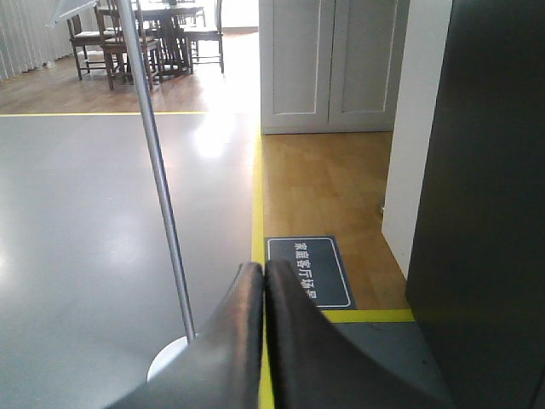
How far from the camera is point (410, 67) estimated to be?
1427mm

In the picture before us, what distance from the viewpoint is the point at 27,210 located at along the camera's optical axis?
2104 mm

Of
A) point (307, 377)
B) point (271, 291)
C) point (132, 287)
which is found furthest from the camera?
point (132, 287)

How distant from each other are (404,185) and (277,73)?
1528 mm

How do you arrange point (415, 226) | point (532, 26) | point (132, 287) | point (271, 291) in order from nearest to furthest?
point (271, 291), point (532, 26), point (415, 226), point (132, 287)

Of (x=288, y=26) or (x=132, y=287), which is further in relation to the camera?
(x=288, y=26)

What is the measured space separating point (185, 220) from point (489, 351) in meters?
1.364

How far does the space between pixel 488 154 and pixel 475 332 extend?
15.64 inches

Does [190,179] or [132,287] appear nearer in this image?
[132,287]

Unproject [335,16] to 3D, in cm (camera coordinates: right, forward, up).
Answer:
(46.6, 260.9, 106.2)

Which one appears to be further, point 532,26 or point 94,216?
point 94,216

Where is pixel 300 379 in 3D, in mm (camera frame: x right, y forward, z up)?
(6, 64, -29)

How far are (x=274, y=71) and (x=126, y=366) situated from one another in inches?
80.77

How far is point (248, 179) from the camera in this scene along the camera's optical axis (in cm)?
230.3

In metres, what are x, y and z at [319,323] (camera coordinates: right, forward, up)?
(0.012, 0.085, -0.027)

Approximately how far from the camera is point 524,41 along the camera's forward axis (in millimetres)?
741

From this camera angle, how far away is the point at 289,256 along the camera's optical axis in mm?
1679

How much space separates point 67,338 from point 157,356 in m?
0.334

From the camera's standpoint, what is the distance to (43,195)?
223.3 centimetres

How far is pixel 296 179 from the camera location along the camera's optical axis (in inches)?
89.83

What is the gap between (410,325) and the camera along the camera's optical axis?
1322 mm

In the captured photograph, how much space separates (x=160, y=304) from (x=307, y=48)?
1899 millimetres

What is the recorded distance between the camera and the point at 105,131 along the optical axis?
3108 millimetres
